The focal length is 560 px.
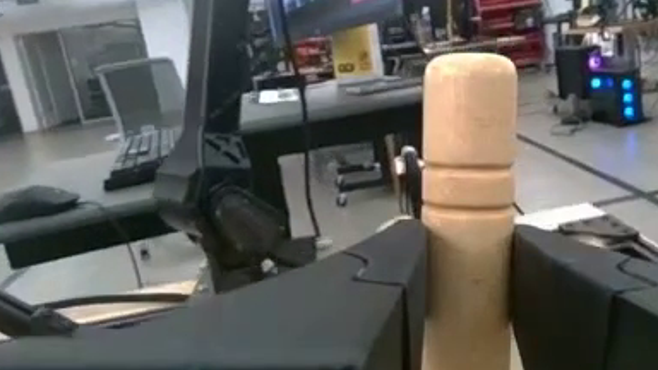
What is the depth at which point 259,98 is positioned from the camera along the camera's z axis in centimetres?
112.6

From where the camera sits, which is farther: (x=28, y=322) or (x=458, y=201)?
(x=28, y=322)

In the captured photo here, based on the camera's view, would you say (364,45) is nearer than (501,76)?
No

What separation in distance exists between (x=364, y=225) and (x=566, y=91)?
294.9 cm

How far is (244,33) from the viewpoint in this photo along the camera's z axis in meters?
0.476

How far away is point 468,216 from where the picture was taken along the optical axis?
0.310 feet

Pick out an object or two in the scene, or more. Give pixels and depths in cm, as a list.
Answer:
- wooden handle (470, 185): 9.4 cm

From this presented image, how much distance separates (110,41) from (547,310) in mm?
5231

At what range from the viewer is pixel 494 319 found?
9.9 cm

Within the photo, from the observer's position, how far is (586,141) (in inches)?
159.92

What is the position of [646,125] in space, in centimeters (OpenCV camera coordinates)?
(259.2, -47.5, 416.1)

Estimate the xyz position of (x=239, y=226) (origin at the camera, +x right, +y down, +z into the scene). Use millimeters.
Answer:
(-73, 35, 490)

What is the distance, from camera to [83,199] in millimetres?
879

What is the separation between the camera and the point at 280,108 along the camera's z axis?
0.951 metres

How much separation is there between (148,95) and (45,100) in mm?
2070

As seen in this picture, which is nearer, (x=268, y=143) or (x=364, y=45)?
(x=268, y=143)

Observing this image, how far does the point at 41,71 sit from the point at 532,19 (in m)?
4.293

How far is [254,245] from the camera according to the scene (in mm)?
495
